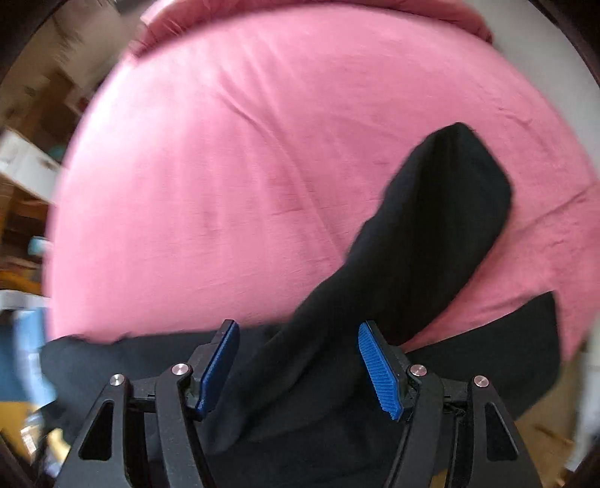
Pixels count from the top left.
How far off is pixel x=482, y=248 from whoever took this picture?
18.6cm.
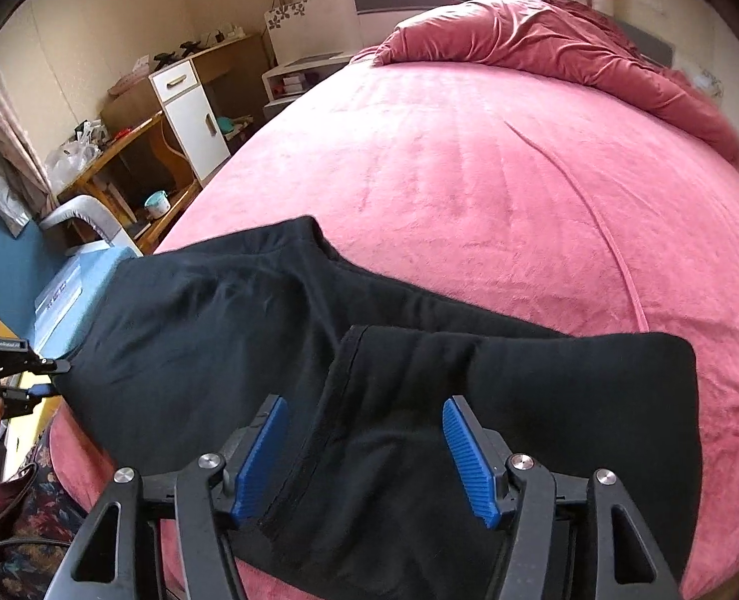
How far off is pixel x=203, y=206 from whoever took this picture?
34.8cm.
